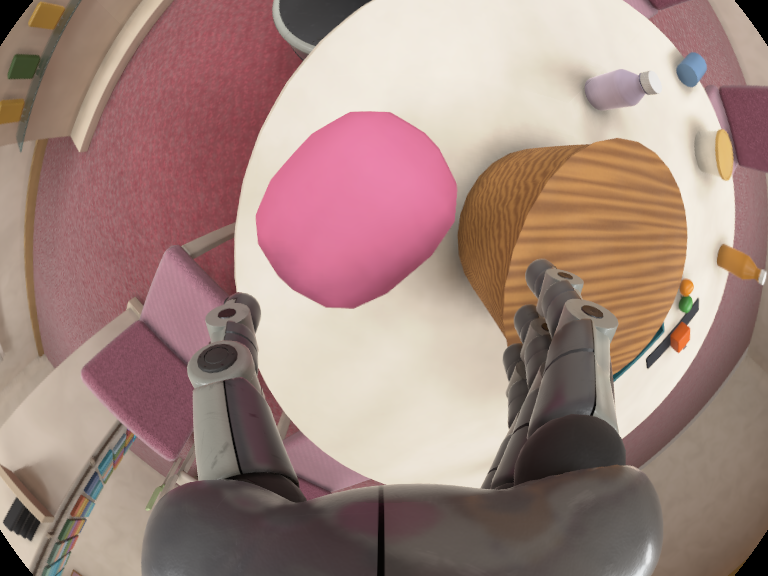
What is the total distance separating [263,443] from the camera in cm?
6.5

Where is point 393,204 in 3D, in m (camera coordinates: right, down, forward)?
(0.004, -0.035, 0.112)

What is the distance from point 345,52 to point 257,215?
29.9 centimetres

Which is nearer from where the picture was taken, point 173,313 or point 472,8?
point 472,8

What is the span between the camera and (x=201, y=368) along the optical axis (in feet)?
0.277

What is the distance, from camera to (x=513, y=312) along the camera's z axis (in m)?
0.207

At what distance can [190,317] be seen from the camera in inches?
28.43

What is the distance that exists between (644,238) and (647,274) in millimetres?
43

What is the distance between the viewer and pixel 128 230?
42.89 inches

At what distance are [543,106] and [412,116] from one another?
0.194 m

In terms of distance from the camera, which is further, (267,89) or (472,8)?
(267,89)

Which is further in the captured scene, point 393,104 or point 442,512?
point 393,104

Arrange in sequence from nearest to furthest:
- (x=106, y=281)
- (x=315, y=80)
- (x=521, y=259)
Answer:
(x=521, y=259) → (x=315, y=80) → (x=106, y=281)

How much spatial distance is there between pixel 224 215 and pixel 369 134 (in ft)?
4.087

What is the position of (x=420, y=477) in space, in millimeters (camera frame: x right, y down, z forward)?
(101, 524, 626)

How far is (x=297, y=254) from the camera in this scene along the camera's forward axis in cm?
12.2

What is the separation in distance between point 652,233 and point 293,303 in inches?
18.73

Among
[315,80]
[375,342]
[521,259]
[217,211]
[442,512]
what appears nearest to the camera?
[442,512]

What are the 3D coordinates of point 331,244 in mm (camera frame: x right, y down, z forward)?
(-23, -19, 117)

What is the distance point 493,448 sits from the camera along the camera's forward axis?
572 millimetres

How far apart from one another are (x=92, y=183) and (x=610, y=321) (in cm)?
226.9

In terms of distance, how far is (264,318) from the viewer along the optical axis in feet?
1.383

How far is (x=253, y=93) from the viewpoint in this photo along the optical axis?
0.862m
